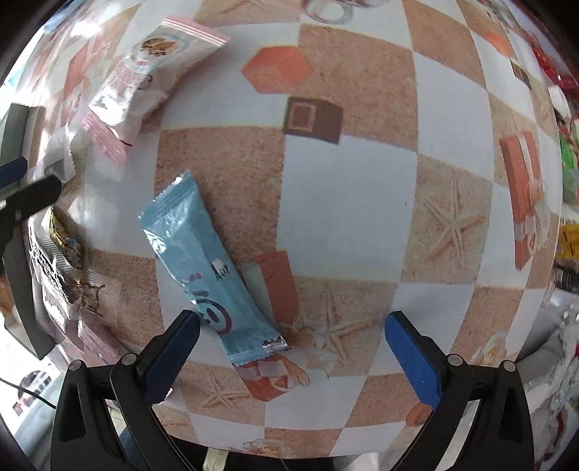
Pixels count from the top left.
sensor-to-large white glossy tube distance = no large white glossy tube visible
